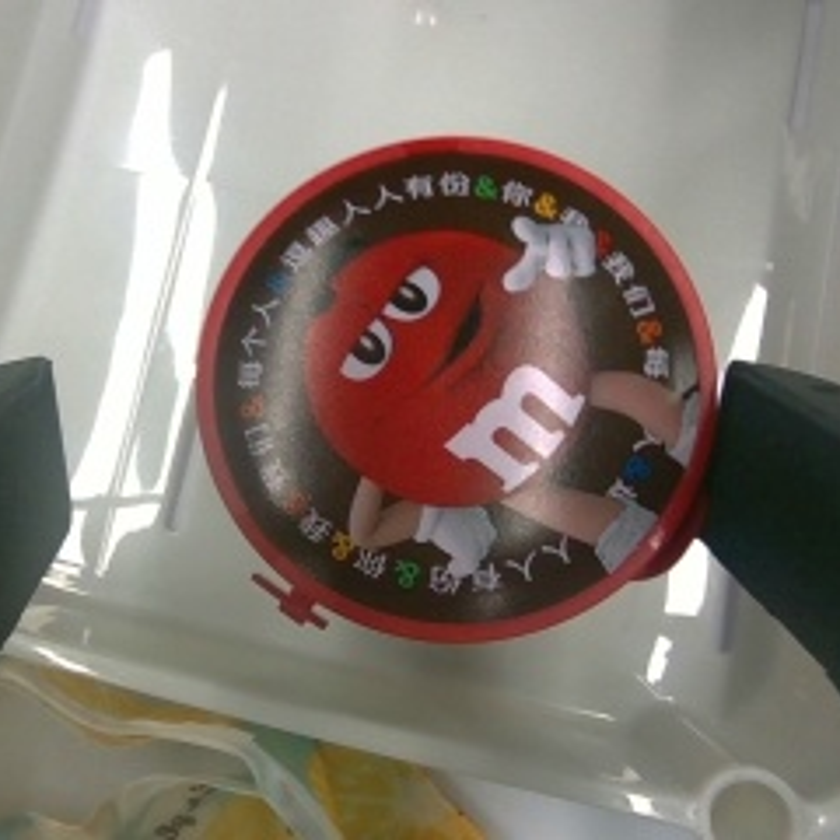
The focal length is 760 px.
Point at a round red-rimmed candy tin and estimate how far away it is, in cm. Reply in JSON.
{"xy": [460, 351], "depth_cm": 9.3}
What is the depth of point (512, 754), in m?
0.127
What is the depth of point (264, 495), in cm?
9.5
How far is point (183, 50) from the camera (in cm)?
19.2
